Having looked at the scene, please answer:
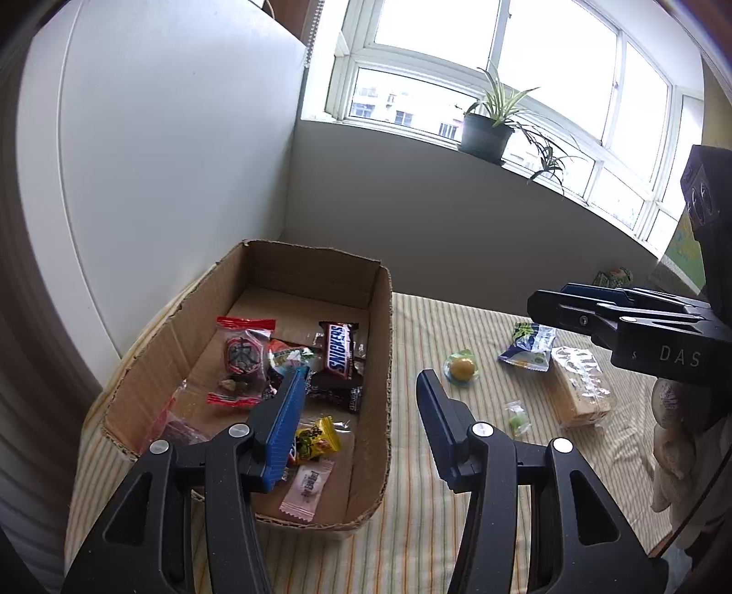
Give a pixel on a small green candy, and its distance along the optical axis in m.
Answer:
(517, 418), 0.227 m

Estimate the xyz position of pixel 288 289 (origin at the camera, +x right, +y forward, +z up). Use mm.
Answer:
(-85, 322, 17)

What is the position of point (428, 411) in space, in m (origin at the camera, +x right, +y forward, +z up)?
(0.023, 0.091, -0.037)

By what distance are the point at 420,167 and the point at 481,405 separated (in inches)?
23.46

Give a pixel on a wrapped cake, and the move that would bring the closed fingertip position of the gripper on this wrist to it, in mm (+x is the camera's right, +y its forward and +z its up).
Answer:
(579,389), offset (245, 104, -61)

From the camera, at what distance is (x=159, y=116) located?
16.2 centimetres

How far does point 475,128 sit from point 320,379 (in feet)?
2.352

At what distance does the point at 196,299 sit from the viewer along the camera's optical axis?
21.4cm

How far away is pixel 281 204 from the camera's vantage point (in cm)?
66.7

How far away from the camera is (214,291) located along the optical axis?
0.244 m

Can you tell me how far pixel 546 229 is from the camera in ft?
2.330

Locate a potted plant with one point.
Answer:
(487,133)

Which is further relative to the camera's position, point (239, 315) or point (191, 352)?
point (239, 315)

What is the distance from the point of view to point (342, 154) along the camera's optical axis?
63.3 cm

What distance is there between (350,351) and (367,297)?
0.315 feet

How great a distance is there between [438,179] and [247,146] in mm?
480

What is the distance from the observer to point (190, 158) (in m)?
0.241

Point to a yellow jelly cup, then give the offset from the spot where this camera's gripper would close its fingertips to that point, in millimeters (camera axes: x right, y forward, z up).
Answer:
(462, 368), offset (102, 135, -30)

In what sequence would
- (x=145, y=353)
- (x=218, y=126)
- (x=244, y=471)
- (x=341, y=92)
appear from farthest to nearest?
(x=341, y=92), (x=218, y=126), (x=145, y=353), (x=244, y=471)

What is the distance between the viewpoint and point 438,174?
65.0 centimetres

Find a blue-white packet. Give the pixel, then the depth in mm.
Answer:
(526, 347), 291 mm

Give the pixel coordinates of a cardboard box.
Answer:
(380, 329)

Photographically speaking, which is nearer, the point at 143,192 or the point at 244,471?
the point at 244,471
